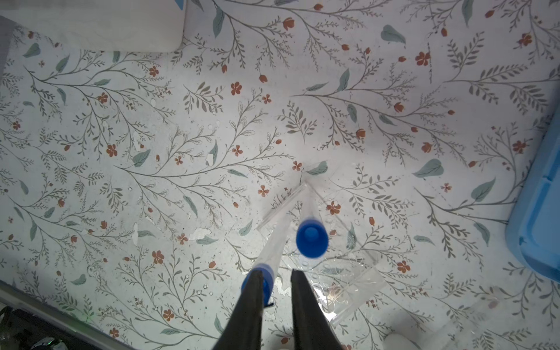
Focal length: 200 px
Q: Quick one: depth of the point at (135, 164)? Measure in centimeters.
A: 28.6 cm
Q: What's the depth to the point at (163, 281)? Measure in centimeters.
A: 27.9 cm
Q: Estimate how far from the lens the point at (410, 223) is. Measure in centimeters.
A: 23.7 cm
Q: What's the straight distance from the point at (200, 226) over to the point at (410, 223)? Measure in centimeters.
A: 27.0 cm
